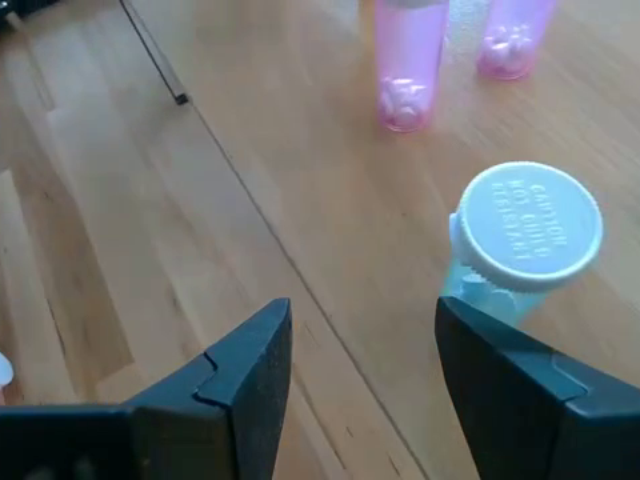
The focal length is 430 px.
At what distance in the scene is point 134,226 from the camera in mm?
344

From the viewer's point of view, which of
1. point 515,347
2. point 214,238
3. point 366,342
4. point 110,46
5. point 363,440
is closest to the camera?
point 515,347

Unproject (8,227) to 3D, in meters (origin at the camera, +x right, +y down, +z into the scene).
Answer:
(-0.256, -0.010, 0.359)

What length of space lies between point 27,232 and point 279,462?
272 millimetres

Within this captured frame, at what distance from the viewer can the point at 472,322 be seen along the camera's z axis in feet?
0.290

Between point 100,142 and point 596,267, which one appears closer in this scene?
point 596,267

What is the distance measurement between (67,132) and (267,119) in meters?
0.306

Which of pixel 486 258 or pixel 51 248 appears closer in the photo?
pixel 486 258

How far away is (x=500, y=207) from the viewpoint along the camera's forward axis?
0.082m

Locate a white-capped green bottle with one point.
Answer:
(522, 239)

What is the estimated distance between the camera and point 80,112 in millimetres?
412

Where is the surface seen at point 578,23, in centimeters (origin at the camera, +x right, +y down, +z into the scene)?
(11.6, -9.8, 19.0)

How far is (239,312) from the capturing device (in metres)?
0.301

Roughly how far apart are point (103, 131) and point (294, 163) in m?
0.300

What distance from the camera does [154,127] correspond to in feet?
1.283

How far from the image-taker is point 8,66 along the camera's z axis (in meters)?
0.457

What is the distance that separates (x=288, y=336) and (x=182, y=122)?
13.55 inches

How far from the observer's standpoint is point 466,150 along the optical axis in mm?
167
